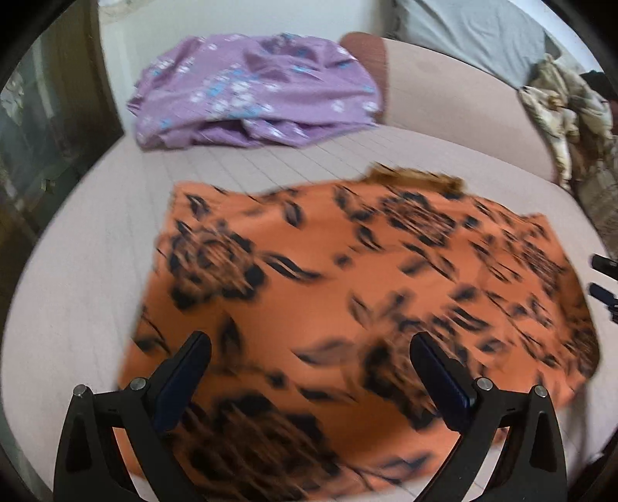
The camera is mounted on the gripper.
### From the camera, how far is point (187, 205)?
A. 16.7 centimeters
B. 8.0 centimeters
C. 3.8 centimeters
A

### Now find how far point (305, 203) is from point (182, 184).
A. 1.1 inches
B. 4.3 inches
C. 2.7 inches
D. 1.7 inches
B

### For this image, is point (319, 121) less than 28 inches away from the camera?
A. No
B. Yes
B

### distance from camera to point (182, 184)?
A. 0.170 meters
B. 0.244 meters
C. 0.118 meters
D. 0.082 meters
A

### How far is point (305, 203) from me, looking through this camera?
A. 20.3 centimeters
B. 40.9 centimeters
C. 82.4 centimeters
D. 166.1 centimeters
A

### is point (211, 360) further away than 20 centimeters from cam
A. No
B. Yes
A

